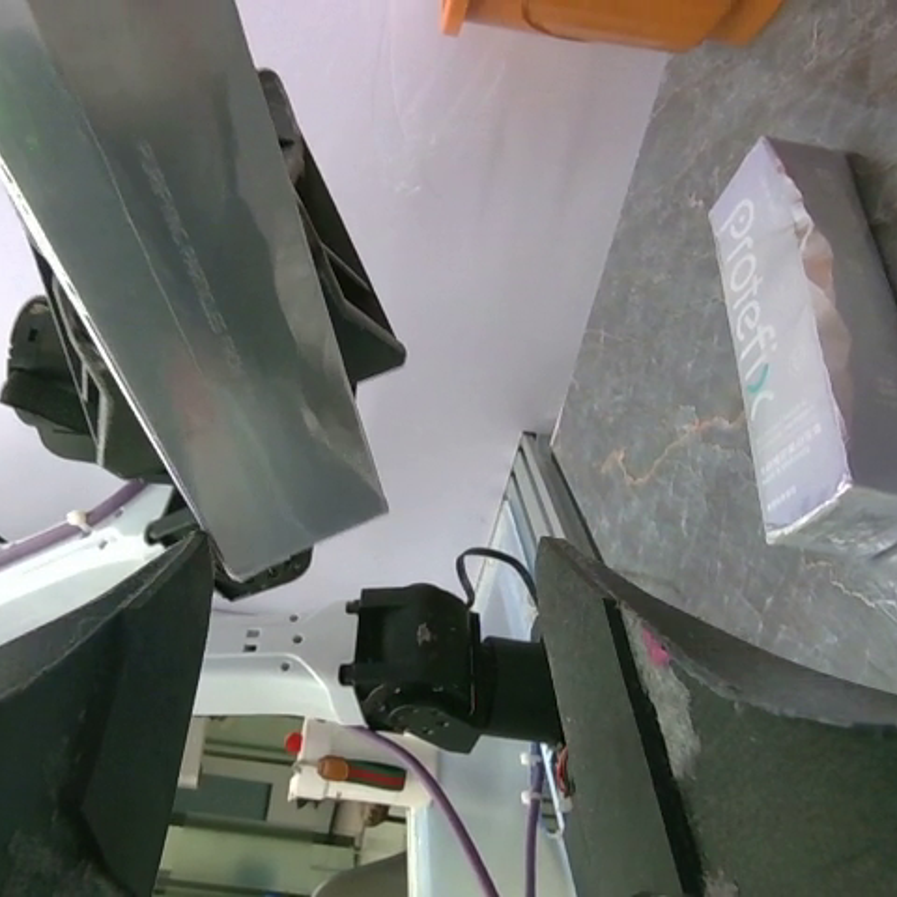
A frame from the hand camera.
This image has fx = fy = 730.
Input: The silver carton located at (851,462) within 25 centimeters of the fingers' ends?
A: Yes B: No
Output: A
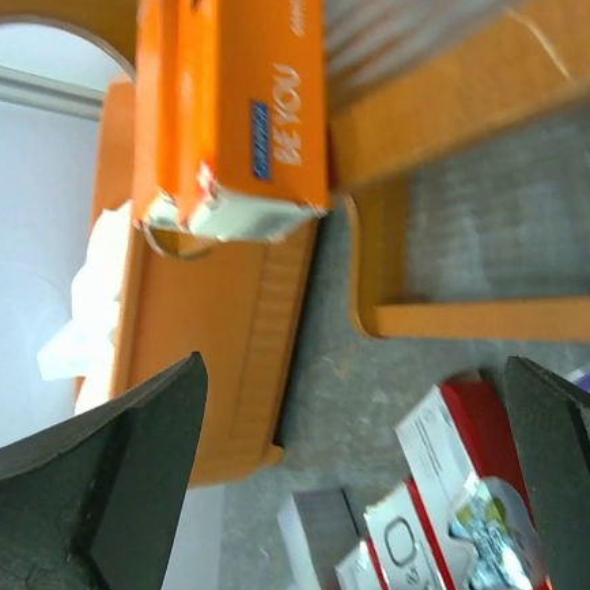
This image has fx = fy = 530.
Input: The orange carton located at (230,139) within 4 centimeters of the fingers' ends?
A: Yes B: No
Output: B
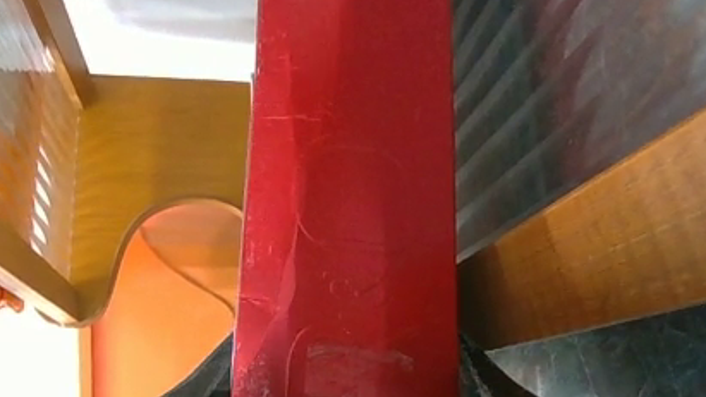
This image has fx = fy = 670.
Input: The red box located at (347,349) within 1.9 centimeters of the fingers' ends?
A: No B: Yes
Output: A
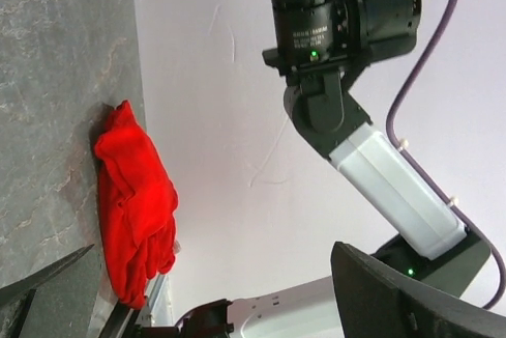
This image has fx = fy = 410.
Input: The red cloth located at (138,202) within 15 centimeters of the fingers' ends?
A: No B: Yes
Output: A
